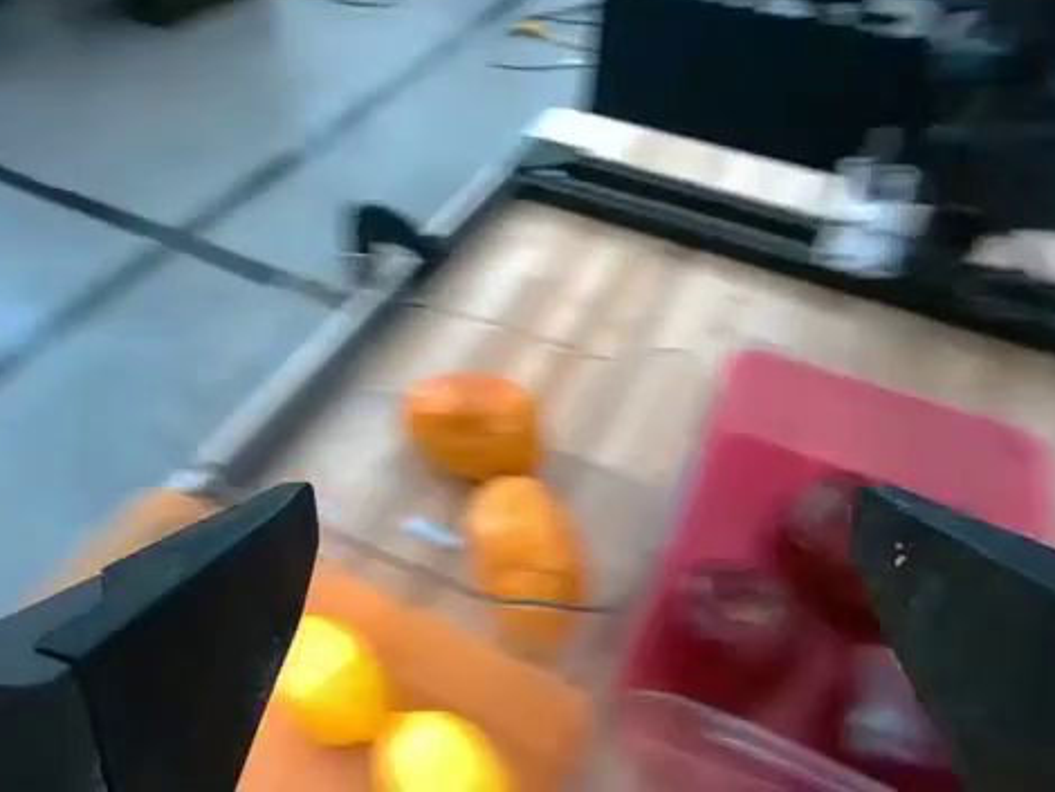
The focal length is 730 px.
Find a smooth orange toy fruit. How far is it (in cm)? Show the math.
Position in the image: (472, 425)
Endpoints: (407, 427), (537, 427)
Span in the image = 537 - 407 = 130 px
Actual span ≈ 7.9 cm
Distance from the camera = focal length * actual span / span in the image = 730 * 7.9 / 130 = 44.4 cm
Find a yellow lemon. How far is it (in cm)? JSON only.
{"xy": [333, 694], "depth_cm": 32.8}
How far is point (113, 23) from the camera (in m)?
3.049
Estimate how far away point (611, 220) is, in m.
0.661
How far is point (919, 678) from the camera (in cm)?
9.2
